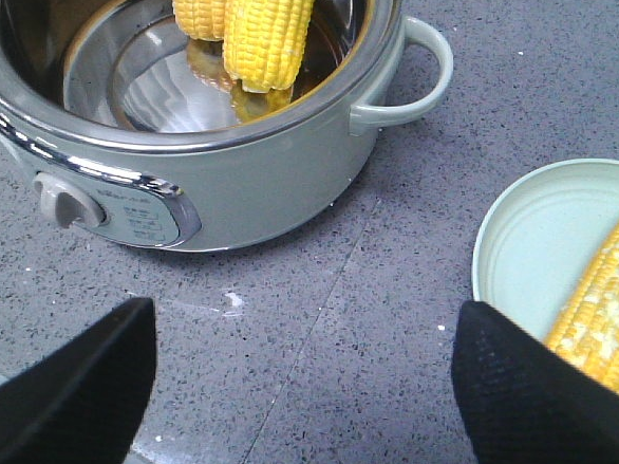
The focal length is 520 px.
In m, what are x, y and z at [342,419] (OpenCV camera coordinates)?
(0.020, 0.111, 0.317)

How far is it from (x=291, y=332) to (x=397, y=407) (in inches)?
3.08

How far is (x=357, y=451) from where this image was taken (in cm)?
31.0

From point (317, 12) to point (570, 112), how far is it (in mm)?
222

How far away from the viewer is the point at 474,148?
1.319ft

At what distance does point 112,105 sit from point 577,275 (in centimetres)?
33.2

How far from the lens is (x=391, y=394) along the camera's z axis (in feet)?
1.063

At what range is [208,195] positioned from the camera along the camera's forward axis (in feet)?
0.867

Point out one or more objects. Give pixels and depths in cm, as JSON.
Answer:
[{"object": "cooker pot", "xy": [268, 181], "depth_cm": 26.9}]

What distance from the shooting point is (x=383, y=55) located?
263 millimetres

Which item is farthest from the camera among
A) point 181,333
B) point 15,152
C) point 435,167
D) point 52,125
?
point 435,167

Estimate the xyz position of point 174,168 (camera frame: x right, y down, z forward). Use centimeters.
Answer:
(-6.3, -3.0, 24.4)

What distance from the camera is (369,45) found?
0.267 metres

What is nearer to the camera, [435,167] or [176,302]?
[176,302]

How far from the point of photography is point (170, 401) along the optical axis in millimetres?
318

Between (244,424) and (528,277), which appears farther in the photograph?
(528,277)

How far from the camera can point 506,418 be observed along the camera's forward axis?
96 millimetres

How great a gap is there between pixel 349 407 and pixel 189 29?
0.842 ft
